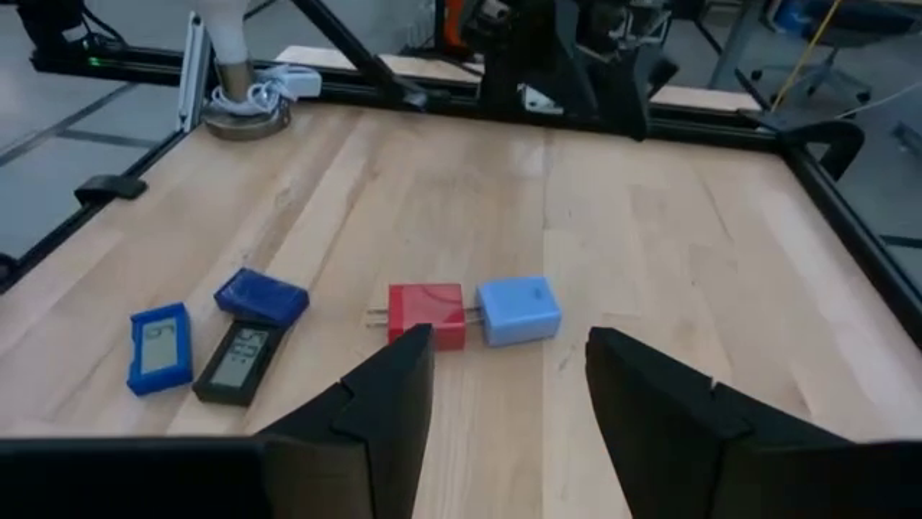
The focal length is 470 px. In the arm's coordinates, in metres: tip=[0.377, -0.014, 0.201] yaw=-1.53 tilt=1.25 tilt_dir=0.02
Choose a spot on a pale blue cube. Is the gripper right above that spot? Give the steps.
Pale blue cube: at (517, 309)
Where the gripper would land: below the image
Error right in the image ≈ 0.037 m
Error up in the image ≈ 0.172 m
Image right, in the arm's axes = (cos(yaw), sin(yaw)) = (cos(-1.53), sin(-1.53)) = (0.041, -0.999)
Image up, in the arm's axes = (-sin(yaw), cos(yaw)) = (0.999, 0.041)
Move = error right * image right + error up * image up = 0.037 * (0.041, -0.999) + 0.172 * (0.999, 0.041) = (0.173, -0.030) m
Goal = tip + move = (0.377, -0.014) + (0.173, -0.030) = (0.550, -0.044) m
Length of the move = sqrt(0.173^2 + (-0.030)^2) = 0.176 m
Lined up (within 0.02 m)? 0.176 >= 0.02, so no
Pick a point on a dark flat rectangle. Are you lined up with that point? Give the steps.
Dark flat rectangle: at (242, 358)
Where the gripper would land: below the image
Error right in the image ≈ -0.151 m
Error up in the image ≈ 0.130 m
Image right, in the arm's axes = (cos(yaw), sin(yaw)) = (cos(-1.53), sin(-1.53)) = (0.041, -0.999)
Image up, in the arm's axes = (-sin(yaw), cos(yaw)) = (0.999, 0.041)
Move = error right * image right + error up * image up = -0.151 * (0.041, -0.999) + 0.130 * (0.999, 0.041) = (0.124, 0.156) m
Goal = tip + move = (0.377, -0.014) + (0.124, 0.156) = (0.501, 0.142) m
Length of the move = sqrt(0.124^2 + 0.156^2) = 0.199 m
Lined up (within 0.02 m)? 0.199 >= 0.02, so no
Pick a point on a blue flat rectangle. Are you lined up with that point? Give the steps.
Blue flat rectangle: at (159, 346)
Where the gripper would land: below the image
Error right in the image ≈ -0.211 m
Error up in the image ≈ 0.137 m
Image right, in the arm's axes = (cos(yaw), sin(yaw)) = (cos(-1.53), sin(-1.53)) = (0.041, -0.999)
Image up, in the arm's axes = (-sin(yaw), cos(yaw)) = (0.999, 0.041)
Move = error right * image right + error up * image up = -0.211 * (0.041, -0.999) + 0.137 * (0.999, 0.041) = (0.128, 0.216) m
Goal = tip + move = (0.377, -0.014) + (0.128, 0.216) = (0.505, 0.202) m
Length of the move = sqrt(0.128^2 + 0.216^2) = 0.251 m
Lined up (within 0.02 m)? 0.251 >= 0.02, so no
